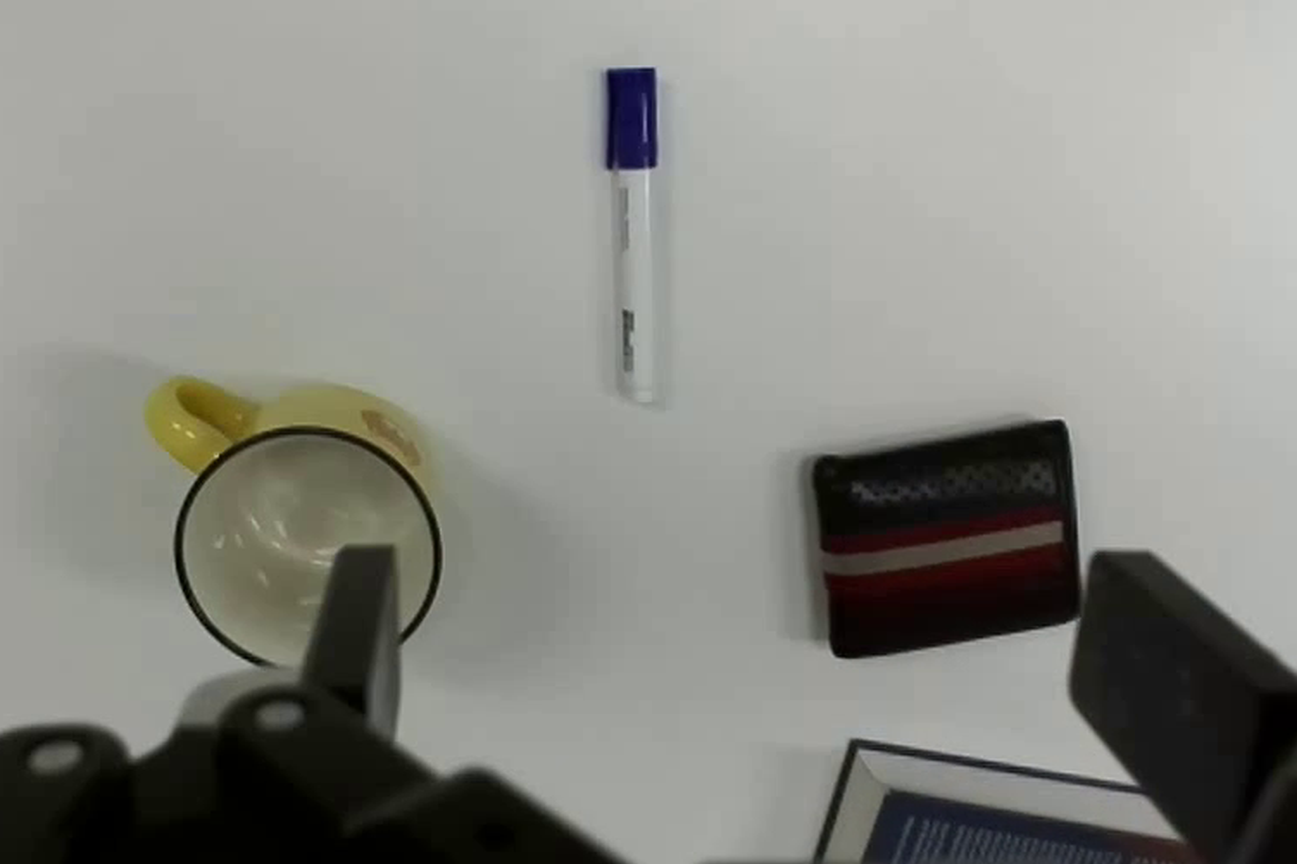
distance from the cup located at (304, 461) to the wallet located at (940, 513)?
Answer: About 26.4 centimeters.
How much is the width of the wallet?
Answer: Just about 10.7 centimeters.
